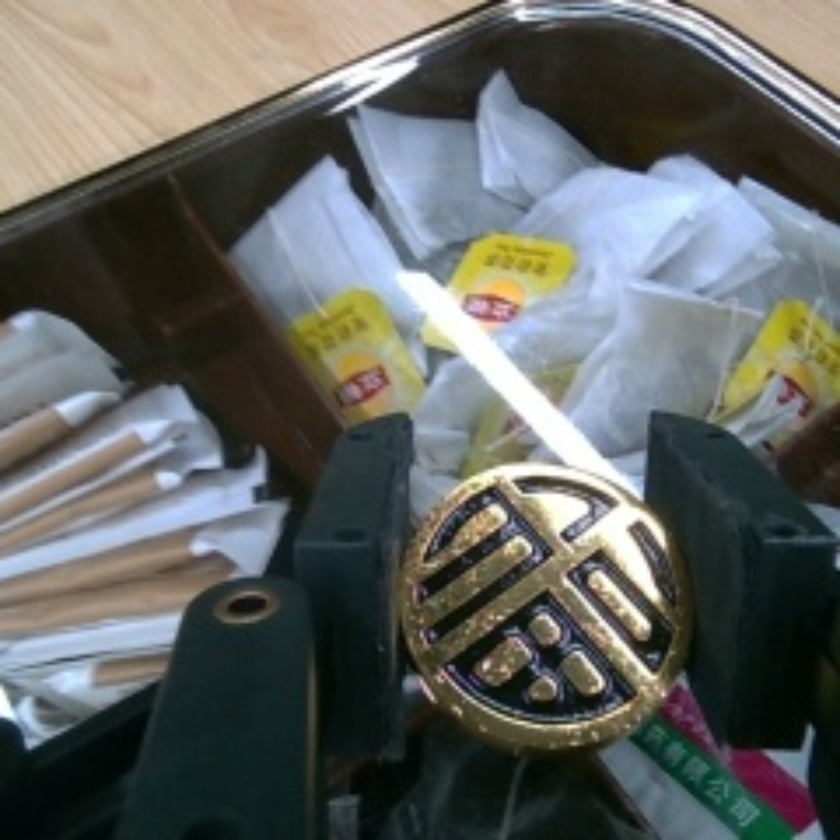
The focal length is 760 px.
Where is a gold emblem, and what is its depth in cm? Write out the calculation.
Location: (544, 617)
Opposite edges: (544, 467), (544, 750)
Apparent size = 750 − 467 = 283 px
Physical size ≈ 3.1 cm
Depth = focal length × physical size ÷ apparent size = 760 × 3.1 ÷ 283 = 8.3 cm
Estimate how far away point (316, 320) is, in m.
0.170
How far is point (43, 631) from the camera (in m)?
0.123
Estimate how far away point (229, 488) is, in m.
0.148
